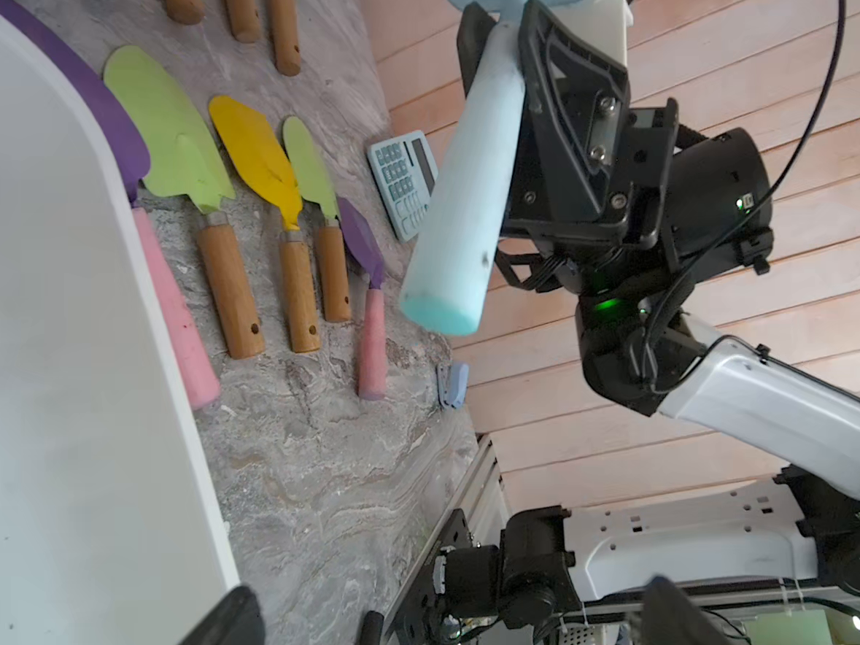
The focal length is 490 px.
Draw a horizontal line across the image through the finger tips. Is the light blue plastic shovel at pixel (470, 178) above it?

yes

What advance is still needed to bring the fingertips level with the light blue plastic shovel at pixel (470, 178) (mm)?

94 mm

